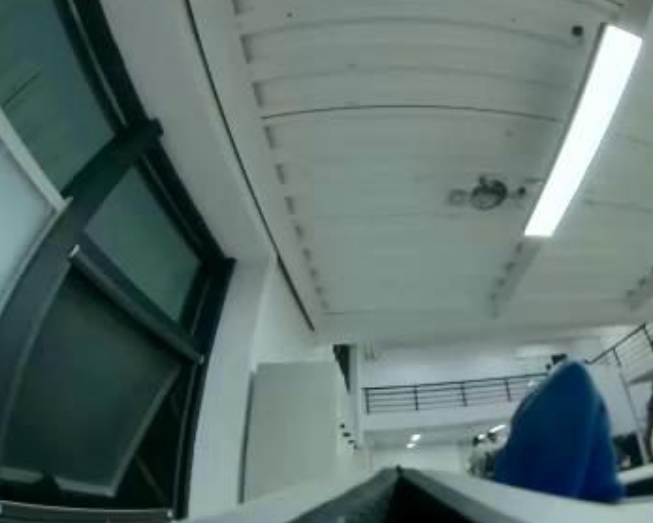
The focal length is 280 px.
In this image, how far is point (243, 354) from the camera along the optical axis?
51.70 inches

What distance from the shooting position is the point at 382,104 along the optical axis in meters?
1.300

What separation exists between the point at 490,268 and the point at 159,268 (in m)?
2.227

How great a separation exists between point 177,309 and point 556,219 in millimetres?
2067

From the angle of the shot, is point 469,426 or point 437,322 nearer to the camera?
point 437,322

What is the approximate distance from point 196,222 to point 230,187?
0.295m

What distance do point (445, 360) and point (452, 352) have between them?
294 mm

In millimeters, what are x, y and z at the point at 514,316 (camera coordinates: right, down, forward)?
(1731, 457, 2215)

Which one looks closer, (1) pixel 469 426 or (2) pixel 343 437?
(2) pixel 343 437

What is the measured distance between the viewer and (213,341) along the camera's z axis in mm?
1395

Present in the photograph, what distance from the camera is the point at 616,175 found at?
1267mm

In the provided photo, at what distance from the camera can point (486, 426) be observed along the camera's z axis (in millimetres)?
5170

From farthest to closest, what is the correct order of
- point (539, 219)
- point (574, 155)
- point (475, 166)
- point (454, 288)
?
point (454, 288), point (475, 166), point (539, 219), point (574, 155)

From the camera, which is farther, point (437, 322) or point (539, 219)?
point (437, 322)

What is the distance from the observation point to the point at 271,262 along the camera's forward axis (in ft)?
5.692

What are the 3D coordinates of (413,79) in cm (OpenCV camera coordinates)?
(35.3, -84.5, 119.5)

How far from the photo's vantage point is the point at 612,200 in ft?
4.566

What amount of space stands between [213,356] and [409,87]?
156.6 cm

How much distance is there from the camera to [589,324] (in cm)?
207.6

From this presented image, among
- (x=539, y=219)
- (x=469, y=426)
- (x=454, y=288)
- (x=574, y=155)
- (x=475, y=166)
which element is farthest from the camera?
(x=469, y=426)

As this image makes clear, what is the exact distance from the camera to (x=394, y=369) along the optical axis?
20.231ft

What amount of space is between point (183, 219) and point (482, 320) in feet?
7.970

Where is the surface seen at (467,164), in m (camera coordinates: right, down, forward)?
(0.754, -0.571, 1.459)
